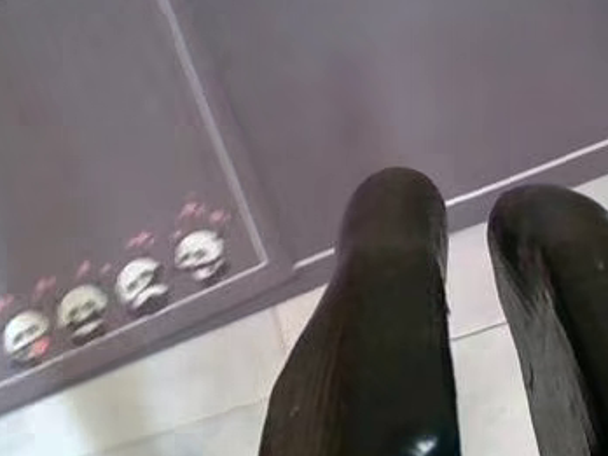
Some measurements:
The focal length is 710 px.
Input: Need depth of pixel (114, 91) from the camera. Tell me briefly.
Output: Depth: 75.6 cm.
Input: Need depth of pixel (278, 385) from the camera. Tell me briefly.
Output: Depth: 7.0 cm.
Input: Need depth of pixel (311, 273) from the camera. Tell me briefly.
Output: Depth: 68.2 cm.
Input: Need depth of pixel (364, 224) from the camera. Tell me briefly.
Output: Depth: 8.5 cm.
Input: Need depth of pixel (76, 397) from the camera. Tell me briefly.
Output: Depth: 73.6 cm.
Input: Need depth of pixel (221, 275) from the camera. Tell me briefly.
Output: Depth: 70.4 cm.
Input: What distance separates pixel (112, 406) from the camera? Tell me briefly.
Output: About 72.5 cm.
Input: Measure pixel (311, 273) to pixel (364, 224), straight line. Tell me briefly.
Output: Close to 59.9 cm.
